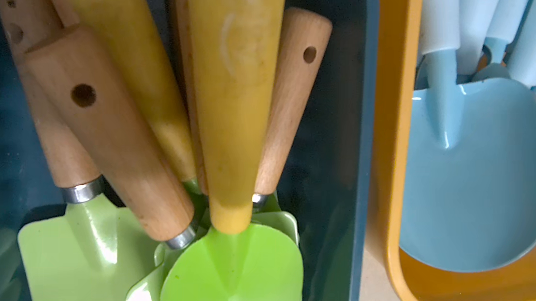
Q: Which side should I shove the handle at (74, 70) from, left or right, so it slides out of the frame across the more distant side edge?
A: Left
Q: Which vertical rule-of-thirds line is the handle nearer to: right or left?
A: Left
